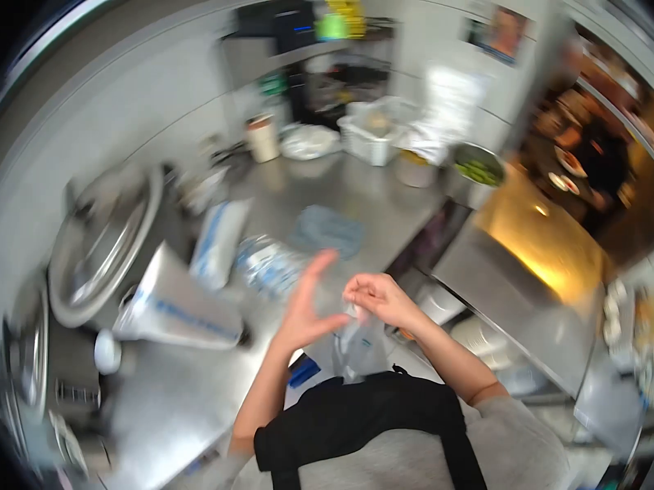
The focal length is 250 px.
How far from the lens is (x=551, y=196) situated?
649 millimetres

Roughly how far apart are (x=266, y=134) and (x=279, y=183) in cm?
20.4

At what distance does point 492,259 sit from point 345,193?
0.529 meters

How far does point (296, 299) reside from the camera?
1.082ft

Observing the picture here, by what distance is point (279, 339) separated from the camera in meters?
0.328

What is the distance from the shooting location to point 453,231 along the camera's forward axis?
3.023 ft

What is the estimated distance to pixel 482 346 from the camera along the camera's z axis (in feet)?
1.992

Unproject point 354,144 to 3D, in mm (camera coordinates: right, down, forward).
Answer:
(82, -312, 732)

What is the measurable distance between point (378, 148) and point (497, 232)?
42.2 centimetres

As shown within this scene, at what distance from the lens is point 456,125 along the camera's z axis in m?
0.574

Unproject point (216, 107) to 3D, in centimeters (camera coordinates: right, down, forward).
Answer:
(-36.5, -44.3, 66.8)

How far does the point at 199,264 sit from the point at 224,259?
6.5 cm

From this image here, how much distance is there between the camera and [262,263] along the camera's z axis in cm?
57.7

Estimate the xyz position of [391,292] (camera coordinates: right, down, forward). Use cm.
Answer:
(8.6, 6.4, 32.7)

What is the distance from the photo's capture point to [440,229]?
86.7 cm

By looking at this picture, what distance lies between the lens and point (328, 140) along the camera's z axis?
2.443 ft

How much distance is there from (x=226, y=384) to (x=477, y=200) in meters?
0.822
